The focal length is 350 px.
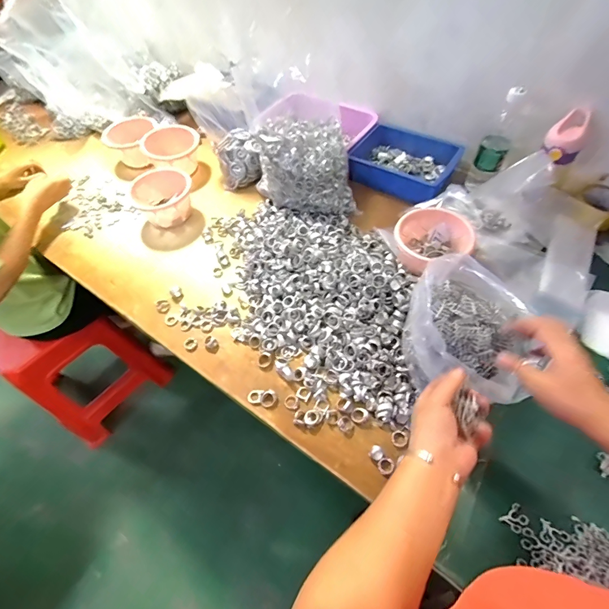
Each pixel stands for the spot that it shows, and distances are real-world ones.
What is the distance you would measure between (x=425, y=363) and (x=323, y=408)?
18.7 centimetres

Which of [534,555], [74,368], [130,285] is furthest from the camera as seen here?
[74,368]

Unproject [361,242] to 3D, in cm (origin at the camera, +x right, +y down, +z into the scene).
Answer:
(12.2, -13.2, 75.6)

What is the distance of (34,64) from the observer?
39.04 inches

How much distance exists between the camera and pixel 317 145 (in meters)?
0.782

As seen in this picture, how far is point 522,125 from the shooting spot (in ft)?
2.314

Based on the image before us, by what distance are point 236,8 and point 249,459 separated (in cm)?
139.4

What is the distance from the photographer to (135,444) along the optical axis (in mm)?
1259

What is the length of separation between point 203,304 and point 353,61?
77.8 centimetres

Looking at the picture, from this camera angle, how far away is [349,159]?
0.849 meters

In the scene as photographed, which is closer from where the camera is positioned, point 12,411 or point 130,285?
point 130,285

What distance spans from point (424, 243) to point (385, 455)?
41.5 cm

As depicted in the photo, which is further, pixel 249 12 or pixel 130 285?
pixel 249 12

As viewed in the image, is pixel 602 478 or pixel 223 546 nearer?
pixel 602 478

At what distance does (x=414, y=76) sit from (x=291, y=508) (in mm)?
1279

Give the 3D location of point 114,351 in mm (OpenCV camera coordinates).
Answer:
(-623, 155, 1157)

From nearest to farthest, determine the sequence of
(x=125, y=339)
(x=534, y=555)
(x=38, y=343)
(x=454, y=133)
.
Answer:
(x=534, y=555)
(x=454, y=133)
(x=38, y=343)
(x=125, y=339)

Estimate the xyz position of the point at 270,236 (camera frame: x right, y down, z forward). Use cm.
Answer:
(-7.3, -14.7, 76.3)

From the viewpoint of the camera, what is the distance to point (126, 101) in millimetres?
1073

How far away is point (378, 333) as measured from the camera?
2.084 ft

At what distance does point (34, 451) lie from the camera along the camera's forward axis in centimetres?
129.6

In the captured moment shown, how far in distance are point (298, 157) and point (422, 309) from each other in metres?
0.440

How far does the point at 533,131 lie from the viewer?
708mm
